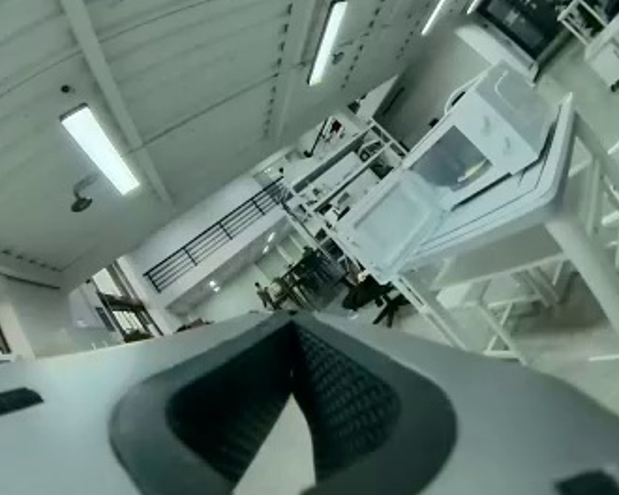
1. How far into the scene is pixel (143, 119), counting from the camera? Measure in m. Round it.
It's roughly 2.04 m from the lens.
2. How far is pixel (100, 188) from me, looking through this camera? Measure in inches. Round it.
Close to 93 in.
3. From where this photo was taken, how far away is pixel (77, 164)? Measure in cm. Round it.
Roughly 189 cm.
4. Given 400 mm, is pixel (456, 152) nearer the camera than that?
No
